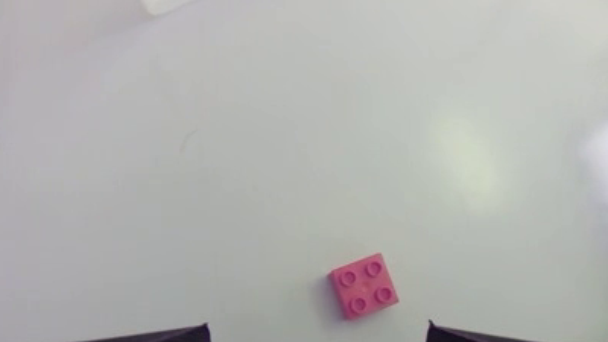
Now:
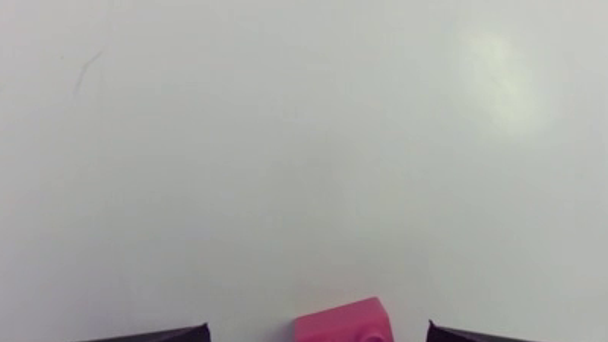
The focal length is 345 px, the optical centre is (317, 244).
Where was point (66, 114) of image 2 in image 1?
[175, 162]
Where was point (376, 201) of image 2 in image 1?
[365, 202]
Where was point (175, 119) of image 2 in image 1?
[251, 166]
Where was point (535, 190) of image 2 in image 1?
[459, 188]
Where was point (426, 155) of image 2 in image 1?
[389, 176]
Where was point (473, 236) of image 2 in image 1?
[425, 217]
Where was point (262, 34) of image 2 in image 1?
[295, 121]
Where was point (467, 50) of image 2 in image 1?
[405, 119]
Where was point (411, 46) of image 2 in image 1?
[374, 121]
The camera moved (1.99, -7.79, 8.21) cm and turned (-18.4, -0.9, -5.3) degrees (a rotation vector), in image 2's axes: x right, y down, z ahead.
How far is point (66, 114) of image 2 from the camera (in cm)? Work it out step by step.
In image 1: (175, 162)
Lens distortion: too large to triangulate
Depth ~ 11.1 cm
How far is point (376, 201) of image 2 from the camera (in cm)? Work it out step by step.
In image 1: (365, 202)
Lens distortion: small
With the camera's turn undone = (365, 202) rotated by (18.4, 0.9, 5.3) degrees = (385, 86)
Parallax in y = 86 - 201 = -115 px
Pixels from centre = 86 - 244 = -158 px
Depth = (focal length * move down - pixels from centre * move ahead) / parallax = (345 * (-7.79) - (-158) * 8.21) / (-115) = (-2687.55 - (-1297.18)) / (-115) = -1390.37 / (-115) = 12.1 cm
